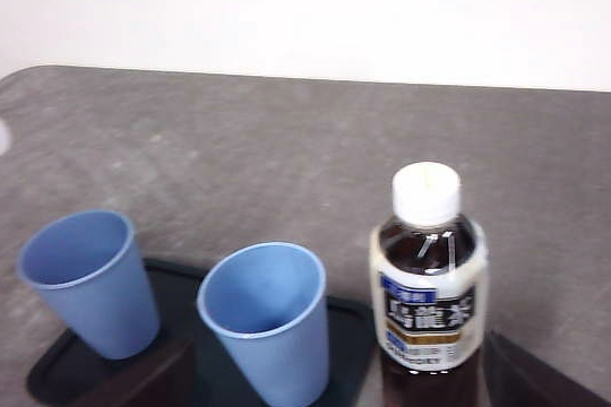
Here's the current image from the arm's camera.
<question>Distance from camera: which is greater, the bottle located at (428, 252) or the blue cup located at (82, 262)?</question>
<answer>The blue cup.</answer>
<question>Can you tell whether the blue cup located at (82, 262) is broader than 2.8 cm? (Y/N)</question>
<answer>Y.</answer>
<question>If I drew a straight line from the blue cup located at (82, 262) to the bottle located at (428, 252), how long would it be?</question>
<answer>28.3 cm.</answer>
